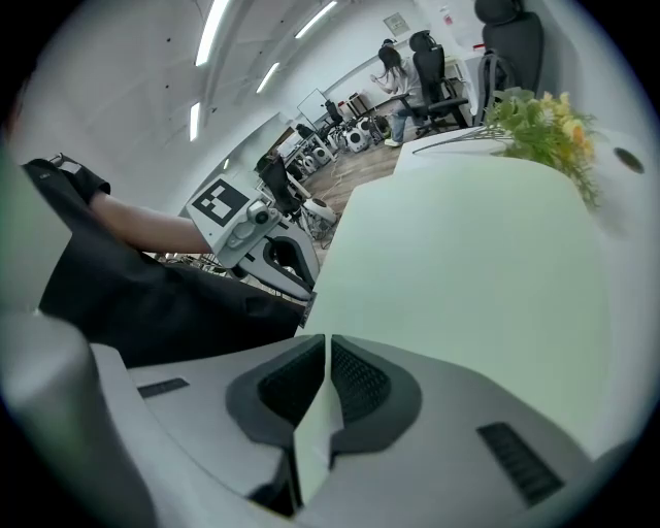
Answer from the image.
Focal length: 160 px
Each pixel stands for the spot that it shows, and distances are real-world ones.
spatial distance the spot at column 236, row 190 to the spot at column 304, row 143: 3.16 m.
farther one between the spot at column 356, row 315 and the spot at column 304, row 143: The spot at column 304, row 143.
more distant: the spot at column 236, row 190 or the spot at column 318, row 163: The spot at column 318, row 163.
